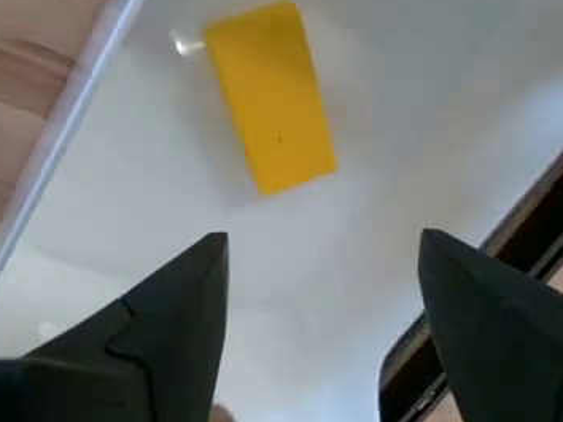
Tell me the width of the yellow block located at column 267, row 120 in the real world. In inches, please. 1.2 in
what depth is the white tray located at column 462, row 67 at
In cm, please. 20.5 cm
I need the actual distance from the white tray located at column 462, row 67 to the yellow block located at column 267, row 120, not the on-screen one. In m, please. 0.087 m
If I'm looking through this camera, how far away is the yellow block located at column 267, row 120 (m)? 0.174 m
